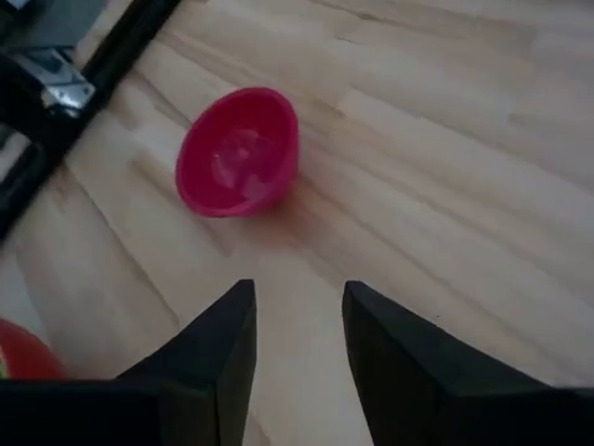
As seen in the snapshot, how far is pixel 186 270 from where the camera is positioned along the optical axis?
0.36m

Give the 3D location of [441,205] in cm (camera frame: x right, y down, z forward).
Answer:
(9.7, -1.2, 28.3)

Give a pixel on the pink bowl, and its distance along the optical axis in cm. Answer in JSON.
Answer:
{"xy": [238, 151], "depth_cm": 35.5}

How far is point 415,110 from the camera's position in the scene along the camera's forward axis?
317 mm

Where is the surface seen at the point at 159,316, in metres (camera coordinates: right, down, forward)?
(-0.127, 0.086, 0.359)

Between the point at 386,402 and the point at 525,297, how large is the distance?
201 mm

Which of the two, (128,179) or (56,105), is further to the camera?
(56,105)

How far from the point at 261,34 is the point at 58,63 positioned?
0.35 m

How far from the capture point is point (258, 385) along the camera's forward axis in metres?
0.29

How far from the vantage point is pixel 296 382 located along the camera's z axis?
28.4cm

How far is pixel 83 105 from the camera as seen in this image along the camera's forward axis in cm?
51.3

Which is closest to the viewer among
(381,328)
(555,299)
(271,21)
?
(381,328)

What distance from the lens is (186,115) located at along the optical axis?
1.442 feet

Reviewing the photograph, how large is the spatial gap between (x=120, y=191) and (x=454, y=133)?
0.35 metres

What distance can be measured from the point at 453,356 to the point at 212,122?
0.32 m

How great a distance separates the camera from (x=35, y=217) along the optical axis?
0.51m

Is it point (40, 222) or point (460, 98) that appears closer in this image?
point (460, 98)

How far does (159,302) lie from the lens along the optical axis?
0.36 m
